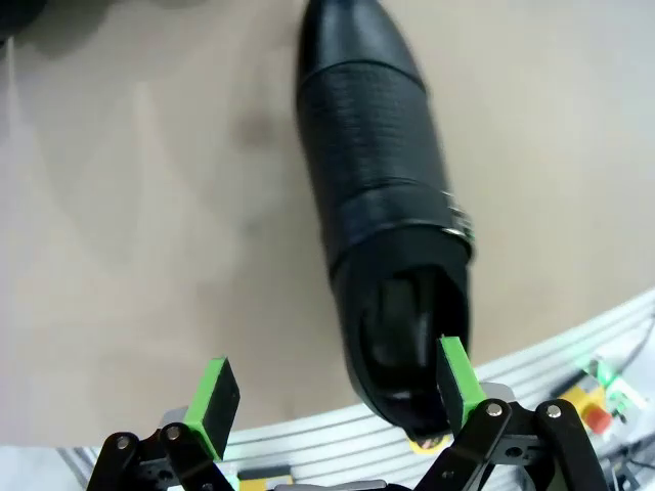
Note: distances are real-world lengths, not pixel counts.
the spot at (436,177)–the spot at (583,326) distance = 46.7 cm.
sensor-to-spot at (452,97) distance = 23.7 cm.
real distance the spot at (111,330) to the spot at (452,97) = 30.4 cm.
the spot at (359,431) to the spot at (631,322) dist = 50.0 cm.
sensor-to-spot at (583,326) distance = 46.7 cm.
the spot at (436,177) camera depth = 18.0 cm.
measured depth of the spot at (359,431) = 45.8 cm.
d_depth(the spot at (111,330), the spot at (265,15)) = 3.4 cm.
